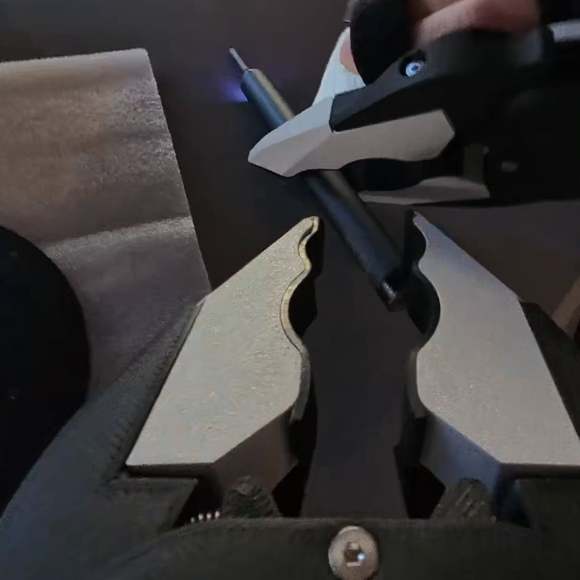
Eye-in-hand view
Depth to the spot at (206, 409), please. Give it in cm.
The estimated depth of the spot at (206, 409) from the camera is 7.7 cm.
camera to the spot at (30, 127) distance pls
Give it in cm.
The spot at (30, 127) has a depth from the camera of 22.2 cm.
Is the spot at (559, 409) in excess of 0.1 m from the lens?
no
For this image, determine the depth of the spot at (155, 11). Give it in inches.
From where the picture was taken, the spot at (155, 11) is about 10.2 in away.
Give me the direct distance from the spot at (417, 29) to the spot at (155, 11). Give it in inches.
The spot at (155, 11) lies at a distance from the spot at (417, 29) of about 7.8 in.
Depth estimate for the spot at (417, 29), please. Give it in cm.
The spot at (417, 29) appears at a camera distance of 12.4 cm.
